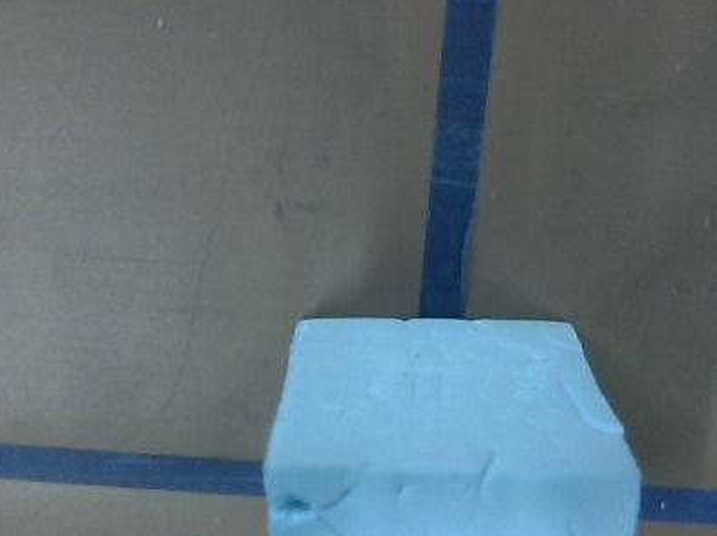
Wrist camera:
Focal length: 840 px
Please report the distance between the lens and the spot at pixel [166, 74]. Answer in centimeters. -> Approx. 16.9 cm.
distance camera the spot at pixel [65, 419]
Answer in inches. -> Approx. 7.9 in.
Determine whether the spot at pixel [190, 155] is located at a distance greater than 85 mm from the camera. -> Yes.
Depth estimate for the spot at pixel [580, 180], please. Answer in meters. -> Approx. 0.172 m.
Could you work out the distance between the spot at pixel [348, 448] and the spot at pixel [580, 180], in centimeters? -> Approx. 7.6 cm.
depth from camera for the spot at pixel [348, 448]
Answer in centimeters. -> Approx. 13.7 cm.
